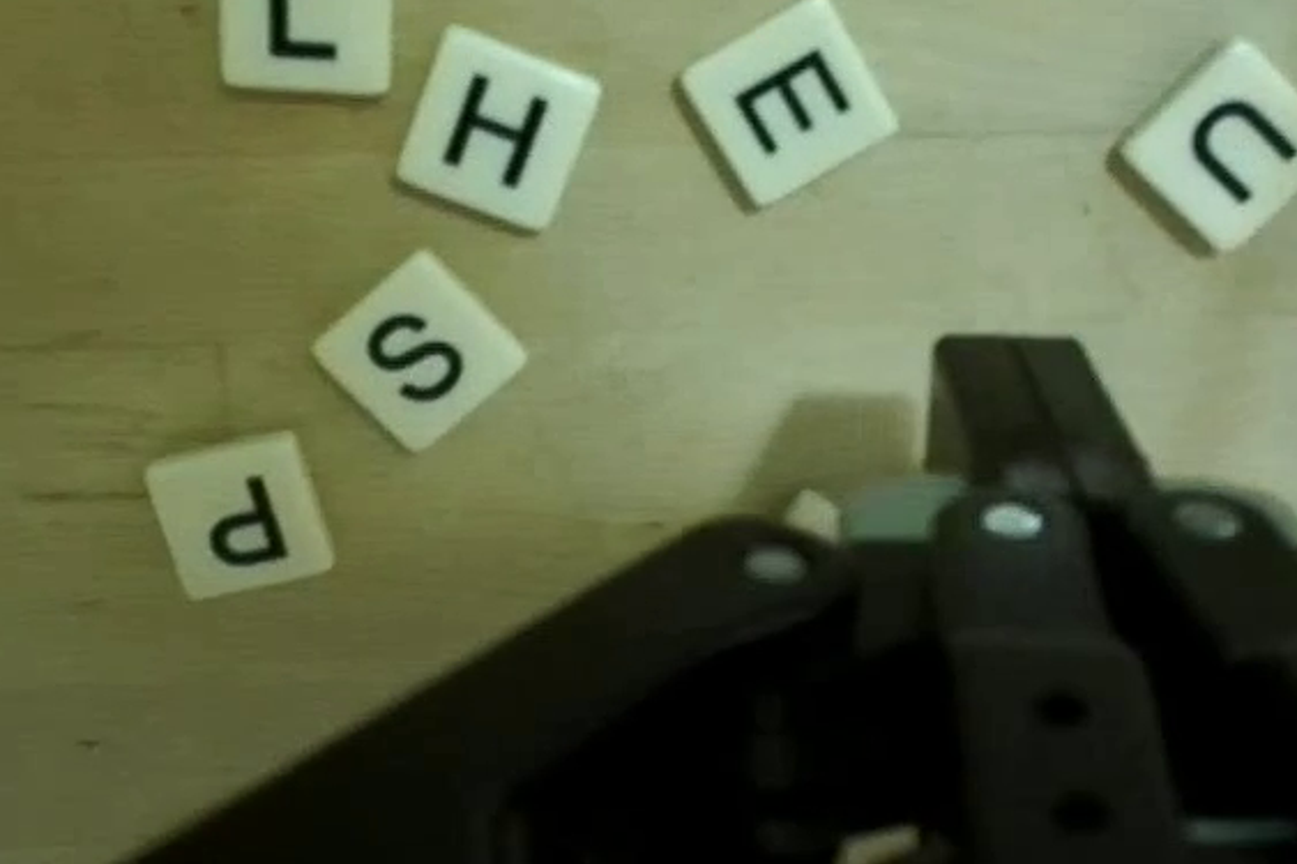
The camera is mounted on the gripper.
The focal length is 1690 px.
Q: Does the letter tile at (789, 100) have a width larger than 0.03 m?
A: No.
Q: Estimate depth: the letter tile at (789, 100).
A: 191 mm.
